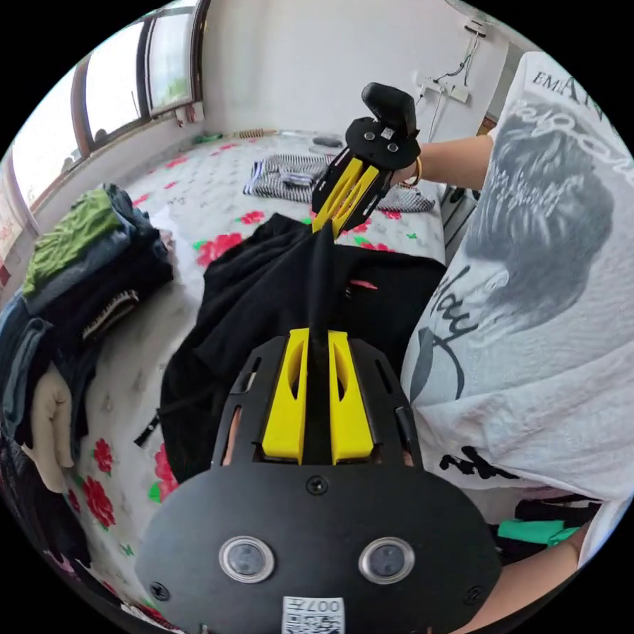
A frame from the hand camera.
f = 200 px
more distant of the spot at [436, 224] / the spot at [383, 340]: the spot at [436, 224]
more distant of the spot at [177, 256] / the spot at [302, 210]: the spot at [302, 210]
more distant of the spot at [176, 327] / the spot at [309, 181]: the spot at [309, 181]
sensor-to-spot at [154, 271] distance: 44.4 cm
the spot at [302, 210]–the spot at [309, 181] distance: 16.8 cm
